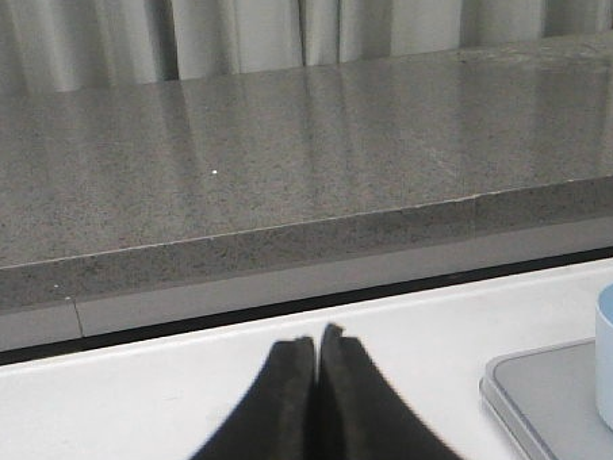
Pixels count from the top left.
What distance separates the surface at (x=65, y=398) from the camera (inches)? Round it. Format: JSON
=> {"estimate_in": 21}
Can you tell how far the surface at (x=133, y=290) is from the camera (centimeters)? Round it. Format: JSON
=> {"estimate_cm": 59}
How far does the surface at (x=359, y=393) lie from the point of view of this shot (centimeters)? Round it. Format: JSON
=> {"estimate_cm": 10}
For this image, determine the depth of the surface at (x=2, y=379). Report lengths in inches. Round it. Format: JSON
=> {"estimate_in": 23}
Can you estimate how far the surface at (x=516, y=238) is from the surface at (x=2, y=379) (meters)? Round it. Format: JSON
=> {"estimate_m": 0.49}
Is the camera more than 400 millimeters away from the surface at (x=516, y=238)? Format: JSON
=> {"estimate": true}
